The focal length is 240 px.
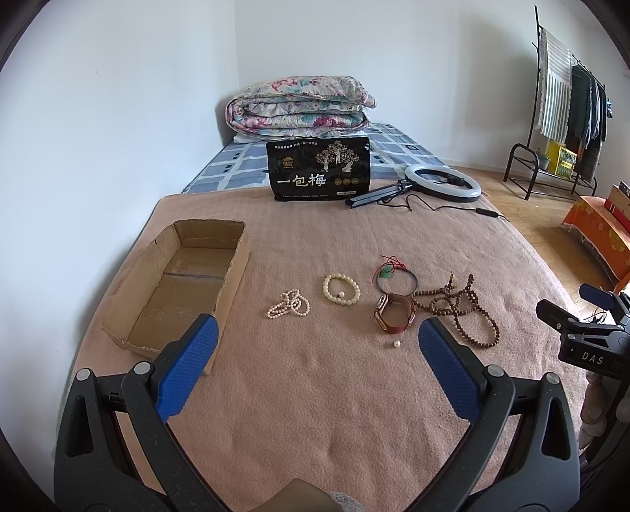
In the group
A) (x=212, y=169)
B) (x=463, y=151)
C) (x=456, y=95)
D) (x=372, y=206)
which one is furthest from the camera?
(x=463, y=151)

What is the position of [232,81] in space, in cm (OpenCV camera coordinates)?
(-51.2, -102.7, 117.1)

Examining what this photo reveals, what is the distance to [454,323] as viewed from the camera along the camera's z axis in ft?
0.992

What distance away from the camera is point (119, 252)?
1.394ft

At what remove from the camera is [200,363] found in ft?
0.285

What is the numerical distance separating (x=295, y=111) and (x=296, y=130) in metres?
0.100

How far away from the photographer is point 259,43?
112.7cm

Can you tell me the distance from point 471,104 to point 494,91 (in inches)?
11.90

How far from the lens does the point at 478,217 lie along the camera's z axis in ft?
1.712

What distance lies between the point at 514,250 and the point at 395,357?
402 millimetres

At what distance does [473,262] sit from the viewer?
396mm

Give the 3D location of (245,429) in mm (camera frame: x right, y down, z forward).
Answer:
(-79, 202, 208)

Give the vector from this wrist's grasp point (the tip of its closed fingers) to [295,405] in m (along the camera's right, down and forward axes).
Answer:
(-0.023, 0.143, 0.102)

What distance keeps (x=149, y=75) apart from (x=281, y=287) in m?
0.710

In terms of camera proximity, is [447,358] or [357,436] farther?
[357,436]

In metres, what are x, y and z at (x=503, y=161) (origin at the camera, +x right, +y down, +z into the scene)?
(1.779, -0.823, 1.681)

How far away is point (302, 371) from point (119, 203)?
0.535 m

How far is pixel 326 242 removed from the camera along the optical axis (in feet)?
1.501

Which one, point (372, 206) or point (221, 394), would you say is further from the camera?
point (372, 206)

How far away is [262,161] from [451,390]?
0.917m

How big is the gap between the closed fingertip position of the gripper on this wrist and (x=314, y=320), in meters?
0.206

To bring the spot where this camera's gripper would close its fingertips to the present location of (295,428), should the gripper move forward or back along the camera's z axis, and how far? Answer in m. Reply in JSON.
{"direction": "forward", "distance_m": 0.081}

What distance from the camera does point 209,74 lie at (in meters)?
0.844

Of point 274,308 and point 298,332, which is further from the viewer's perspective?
point 274,308

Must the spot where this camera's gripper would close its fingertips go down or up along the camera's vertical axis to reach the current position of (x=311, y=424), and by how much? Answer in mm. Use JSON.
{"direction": "down", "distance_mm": 158}

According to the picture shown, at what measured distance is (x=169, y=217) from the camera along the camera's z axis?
1.787 feet

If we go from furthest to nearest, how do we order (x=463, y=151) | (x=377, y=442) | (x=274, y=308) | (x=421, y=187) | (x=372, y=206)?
1. (x=463, y=151)
2. (x=421, y=187)
3. (x=372, y=206)
4. (x=274, y=308)
5. (x=377, y=442)
